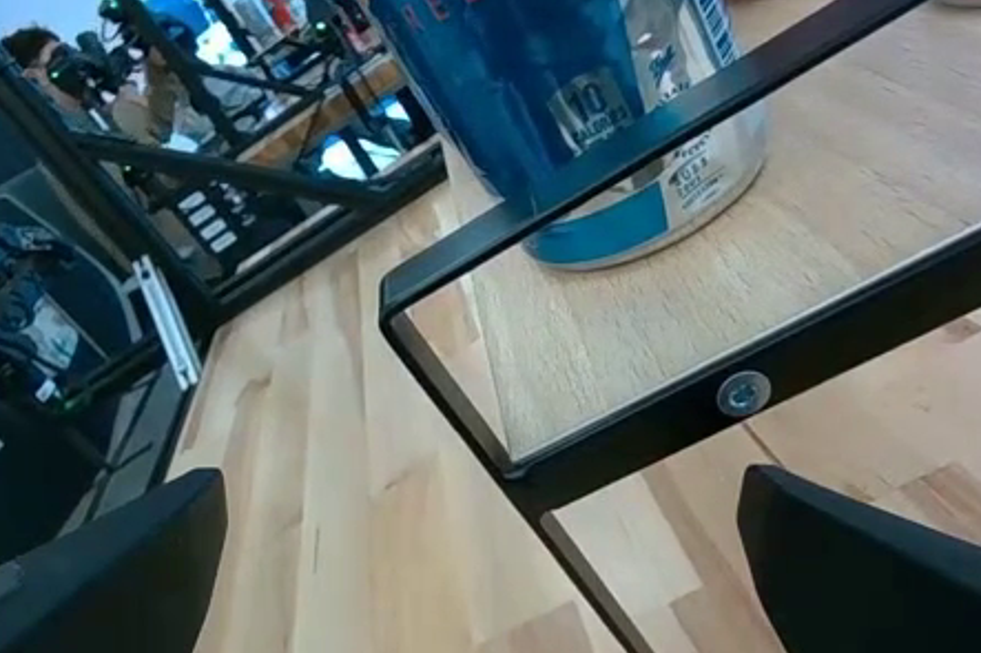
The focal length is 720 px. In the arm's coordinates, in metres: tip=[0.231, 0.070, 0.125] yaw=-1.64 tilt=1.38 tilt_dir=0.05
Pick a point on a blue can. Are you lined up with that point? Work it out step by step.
Blue can: at (543, 65)
Going straight down, the gripper lands at: (500, 512)
Gap right in the image ≈ 0.040 m
Gap up in the image ≈ 0.149 m
Image right, in the arm's axes = (cos(yaw), sin(yaw)) = (cos(-1.64), sin(-1.64)) = (-0.069, -0.998)
Image up, in the arm's axes = (-sin(yaw), cos(yaw)) = (0.998, -0.069)
Move = gap right × image right + gap up × image up = 0.040 × (-0.069, -0.998) + 0.149 × (0.998, -0.069) = (0.146, -0.050) m
New position = tip + move = (0.231, 0.070) + (0.146, -0.050) = (0.377, 0.020) m
Length of the move = √(0.146² + (-0.050)²) = 0.154 m
Lined up (within 0.02 m)? 0.154 ≥ 0.02, so no
